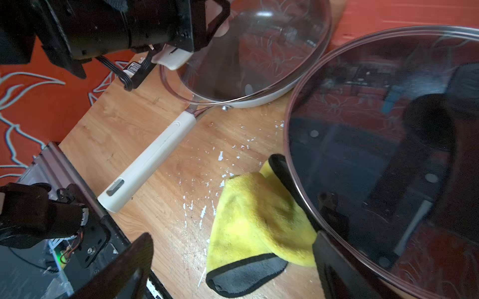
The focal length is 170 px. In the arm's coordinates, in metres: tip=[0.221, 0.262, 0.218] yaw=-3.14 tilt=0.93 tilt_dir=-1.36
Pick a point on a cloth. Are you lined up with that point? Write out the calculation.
Cloth: at (255, 214)
Where the gripper would land, going straight down: (261, 235)
Offset right in the image: about -0.006 m
Offset up in the image: about 0.021 m
Image right, in the arm's axes = (cos(yaw), sin(yaw)) = (cos(-3.14), sin(-3.14)) = (-1.000, -0.002)
Image up, in the arm's axes = (-sin(yaw), cos(yaw)) = (0.002, -1.000)
Move = offset right * image right + offset up * image up = -0.006 * (-1.000, -0.002) + 0.021 * (0.002, -1.000) = (0.006, -0.021) m
Target = tip + move = (0.221, 0.262) + (0.006, -0.021) = (0.227, 0.241) m
Distance to move = sqrt(0.006^2 + (-0.021)^2) = 0.022 m
Lined up (within 0.02 m)? 0.022 >= 0.02, so no
